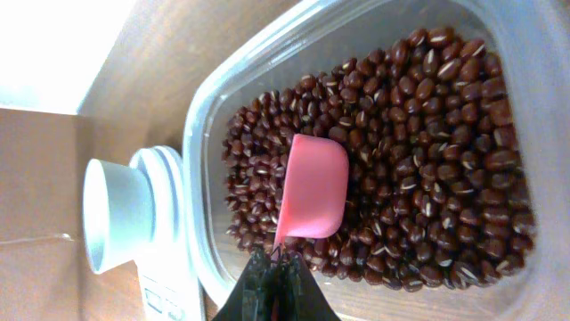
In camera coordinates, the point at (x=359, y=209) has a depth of 121 mm.
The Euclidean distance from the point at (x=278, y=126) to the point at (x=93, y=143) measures 777 mm.
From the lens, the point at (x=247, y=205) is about 161 mm away.
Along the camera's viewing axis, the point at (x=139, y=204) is 288 mm out.
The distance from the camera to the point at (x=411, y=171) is 105 mm.
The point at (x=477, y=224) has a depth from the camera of 90 mm.
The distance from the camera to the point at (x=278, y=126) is 147 mm.
